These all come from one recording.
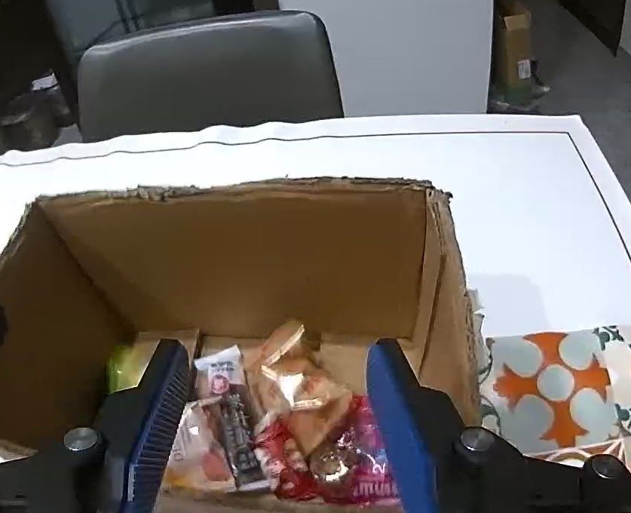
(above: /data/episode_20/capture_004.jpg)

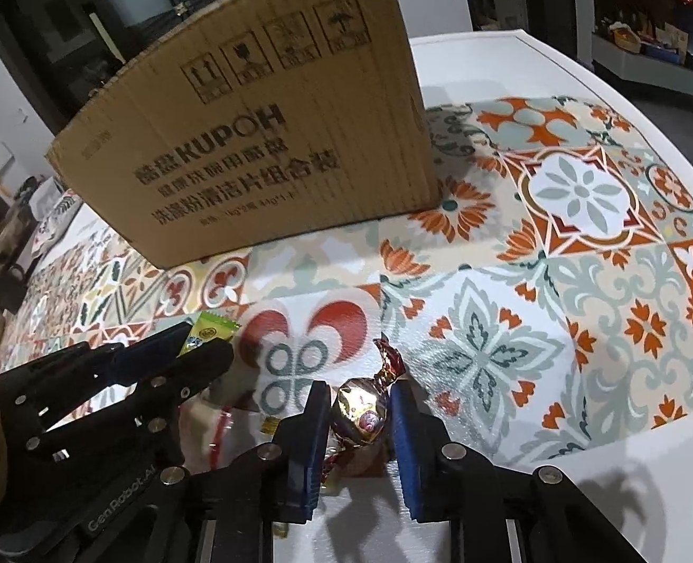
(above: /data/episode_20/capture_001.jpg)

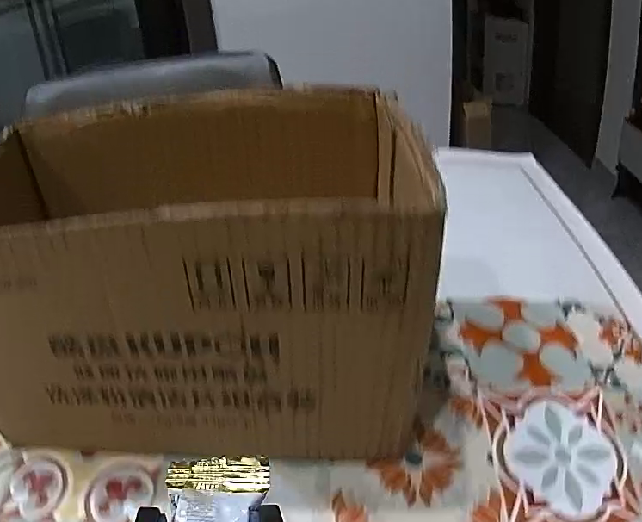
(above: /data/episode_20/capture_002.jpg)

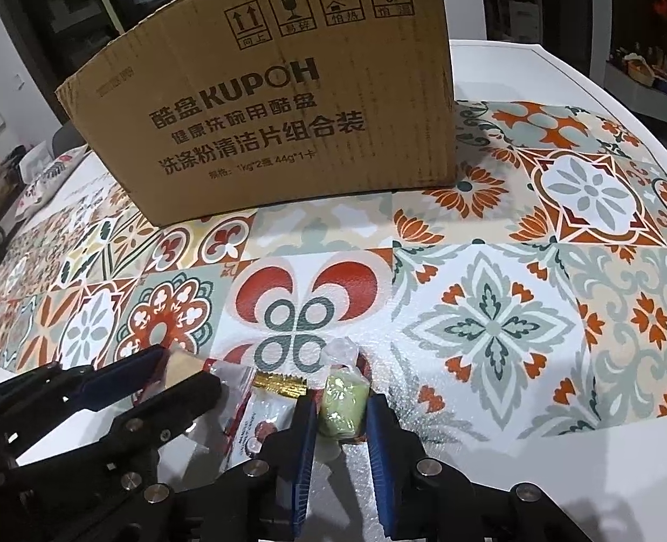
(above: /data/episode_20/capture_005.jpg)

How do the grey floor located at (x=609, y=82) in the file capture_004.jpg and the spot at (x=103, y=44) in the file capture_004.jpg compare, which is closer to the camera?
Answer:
The spot at (x=103, y=44) in the file capture_004.jpg.
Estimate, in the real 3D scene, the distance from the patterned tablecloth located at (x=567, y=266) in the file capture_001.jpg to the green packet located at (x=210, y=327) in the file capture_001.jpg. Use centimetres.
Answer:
19.0 centimeters.
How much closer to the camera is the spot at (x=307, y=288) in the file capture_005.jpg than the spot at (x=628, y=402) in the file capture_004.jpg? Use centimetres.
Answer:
9.7 centimeters.
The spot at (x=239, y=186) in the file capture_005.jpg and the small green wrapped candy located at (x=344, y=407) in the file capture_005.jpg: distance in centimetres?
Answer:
15.5 centimeters.
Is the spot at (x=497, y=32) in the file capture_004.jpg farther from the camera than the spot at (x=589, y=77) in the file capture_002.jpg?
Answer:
No.
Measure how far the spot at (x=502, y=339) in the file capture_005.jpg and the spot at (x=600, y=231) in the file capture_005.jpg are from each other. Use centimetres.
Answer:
10.1 centimeters.
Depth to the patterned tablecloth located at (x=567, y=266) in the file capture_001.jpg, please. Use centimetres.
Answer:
14.1 centimeters.
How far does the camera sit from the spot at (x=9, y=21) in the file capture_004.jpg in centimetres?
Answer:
175.5 centimeters.
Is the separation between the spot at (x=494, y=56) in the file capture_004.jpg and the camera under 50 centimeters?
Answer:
No.
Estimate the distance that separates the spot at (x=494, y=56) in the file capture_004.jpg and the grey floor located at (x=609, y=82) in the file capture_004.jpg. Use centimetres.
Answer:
111.2 centimeters.
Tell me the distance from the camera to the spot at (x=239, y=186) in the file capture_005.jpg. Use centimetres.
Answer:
20.7 centimeters.
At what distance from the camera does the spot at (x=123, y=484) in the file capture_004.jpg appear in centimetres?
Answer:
7.2 centimeters.
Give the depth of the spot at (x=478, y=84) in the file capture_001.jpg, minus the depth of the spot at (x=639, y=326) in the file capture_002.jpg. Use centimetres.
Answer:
-8.8 centimeters.
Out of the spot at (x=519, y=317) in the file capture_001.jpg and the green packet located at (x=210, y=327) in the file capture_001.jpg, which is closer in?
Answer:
The spot at (x=519, y=317) in the file capture_001.jpg.
